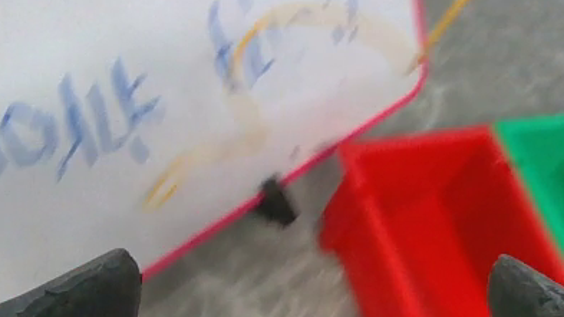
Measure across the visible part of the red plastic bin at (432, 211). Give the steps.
Real size ≈ 12.8 cm
Edge pixels: (360, 307), (550, 237)
Size in pixels = √((550 - 360)² + (307 - 237)²) = 202 px
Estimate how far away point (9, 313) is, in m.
0.102
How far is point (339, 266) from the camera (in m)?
0.427
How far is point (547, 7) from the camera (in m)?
0.671
